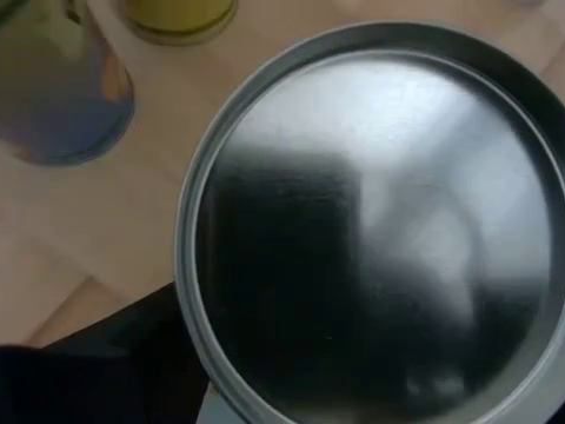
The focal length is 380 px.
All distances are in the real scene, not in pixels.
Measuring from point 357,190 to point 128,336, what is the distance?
0.049 metres

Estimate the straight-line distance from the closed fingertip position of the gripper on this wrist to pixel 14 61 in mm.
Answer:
121

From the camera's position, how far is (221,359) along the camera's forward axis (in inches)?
2.73

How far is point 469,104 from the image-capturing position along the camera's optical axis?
0.077m

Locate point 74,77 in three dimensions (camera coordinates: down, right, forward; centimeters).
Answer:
(-4.9, -7.6, 14.7)

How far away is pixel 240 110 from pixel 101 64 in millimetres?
108

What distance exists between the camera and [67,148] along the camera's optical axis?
0.587ft

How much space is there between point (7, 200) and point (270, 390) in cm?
17.4

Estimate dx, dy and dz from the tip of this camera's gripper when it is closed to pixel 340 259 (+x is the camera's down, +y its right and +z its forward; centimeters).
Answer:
(-1.1, -0.8, -3.3)

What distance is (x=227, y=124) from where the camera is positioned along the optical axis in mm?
79

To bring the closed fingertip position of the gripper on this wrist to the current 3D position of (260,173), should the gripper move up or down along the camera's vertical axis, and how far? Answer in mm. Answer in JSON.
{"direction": "up", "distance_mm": 28}

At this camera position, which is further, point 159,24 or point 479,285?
point 159,24

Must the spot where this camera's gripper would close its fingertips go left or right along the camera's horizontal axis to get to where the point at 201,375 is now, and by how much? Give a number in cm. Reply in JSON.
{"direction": "left", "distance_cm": 3.8}

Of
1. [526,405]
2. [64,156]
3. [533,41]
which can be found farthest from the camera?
[533,41]

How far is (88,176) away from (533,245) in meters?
0.189

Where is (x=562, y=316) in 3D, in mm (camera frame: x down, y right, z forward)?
(20, 53, 67)

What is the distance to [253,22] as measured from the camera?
216 millimetres

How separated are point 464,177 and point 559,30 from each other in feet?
1.086

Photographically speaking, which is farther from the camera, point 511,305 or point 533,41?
point 533,41

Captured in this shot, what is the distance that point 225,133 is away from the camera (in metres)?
0.079

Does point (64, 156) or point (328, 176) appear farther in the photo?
point (64, 156)

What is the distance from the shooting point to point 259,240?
7.7cm

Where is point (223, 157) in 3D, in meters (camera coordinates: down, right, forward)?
(-0.011, -0.012, 0.079)

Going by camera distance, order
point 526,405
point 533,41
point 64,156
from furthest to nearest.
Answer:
1. point 533,41
2. point 64,156
3. point 526,405

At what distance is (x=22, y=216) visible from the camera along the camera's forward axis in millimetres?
186

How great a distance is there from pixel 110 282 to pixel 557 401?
0.178m

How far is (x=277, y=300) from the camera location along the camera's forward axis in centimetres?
7.5
